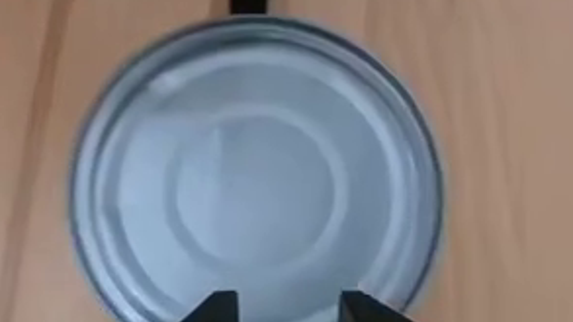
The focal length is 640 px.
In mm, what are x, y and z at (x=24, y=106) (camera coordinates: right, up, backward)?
(-76, 16, -177)

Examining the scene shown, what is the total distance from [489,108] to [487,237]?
0.127 ft

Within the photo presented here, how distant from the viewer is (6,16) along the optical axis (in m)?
0.184

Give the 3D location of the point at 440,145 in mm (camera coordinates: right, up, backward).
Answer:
(44, 4, -190)

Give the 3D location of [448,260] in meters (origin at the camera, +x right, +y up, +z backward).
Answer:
(0.045, -0.028, -0.180)

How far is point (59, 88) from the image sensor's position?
180 mm

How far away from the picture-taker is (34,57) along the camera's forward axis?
0.596ft

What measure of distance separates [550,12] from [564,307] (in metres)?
0.090

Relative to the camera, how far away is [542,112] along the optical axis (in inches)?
7.76

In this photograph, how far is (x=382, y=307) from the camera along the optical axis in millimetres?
97

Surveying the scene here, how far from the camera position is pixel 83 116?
0.585 ft

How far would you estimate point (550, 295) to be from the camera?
182 millimetres

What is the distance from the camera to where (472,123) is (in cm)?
19.3

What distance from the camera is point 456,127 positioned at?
19.2 cm
